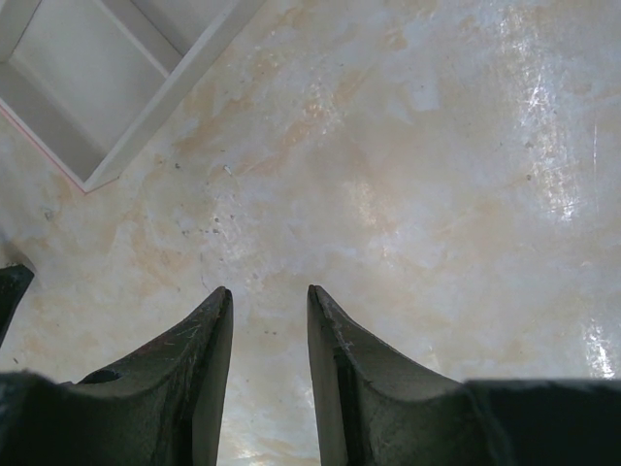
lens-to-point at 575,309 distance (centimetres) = 21.6
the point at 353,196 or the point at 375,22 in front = point at 375,22
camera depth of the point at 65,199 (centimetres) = 25.9
